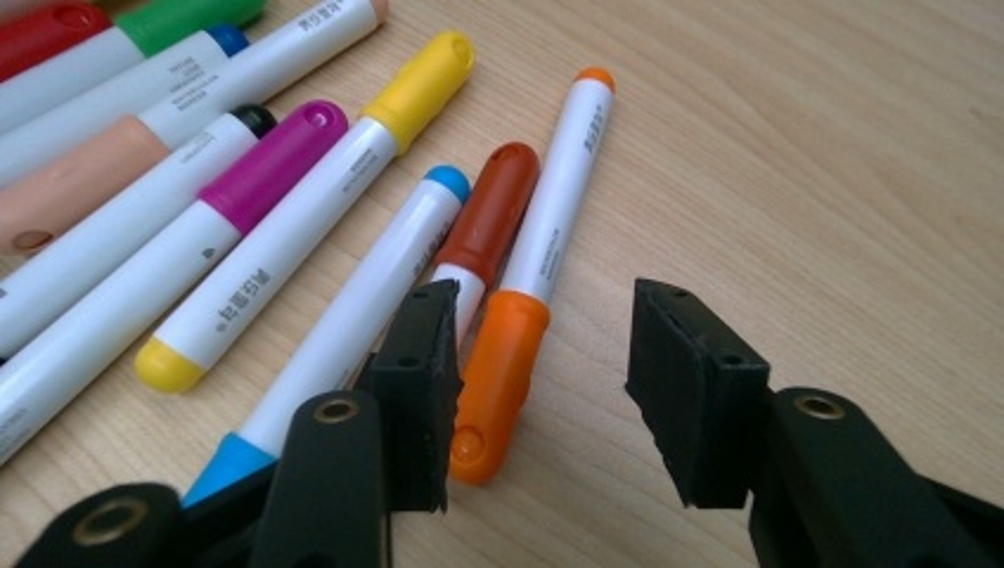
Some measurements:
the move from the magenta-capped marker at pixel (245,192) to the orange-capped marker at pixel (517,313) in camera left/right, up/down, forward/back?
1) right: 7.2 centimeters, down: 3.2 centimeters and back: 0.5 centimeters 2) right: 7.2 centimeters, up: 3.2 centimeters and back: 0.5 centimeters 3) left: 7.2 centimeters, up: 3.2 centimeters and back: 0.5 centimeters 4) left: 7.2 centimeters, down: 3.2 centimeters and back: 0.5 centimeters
1

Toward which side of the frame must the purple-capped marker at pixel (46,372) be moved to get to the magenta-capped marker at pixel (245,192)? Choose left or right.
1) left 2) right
2

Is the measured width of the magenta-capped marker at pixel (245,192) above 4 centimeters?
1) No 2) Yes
1

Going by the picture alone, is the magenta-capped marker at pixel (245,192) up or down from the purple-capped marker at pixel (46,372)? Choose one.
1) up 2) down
1

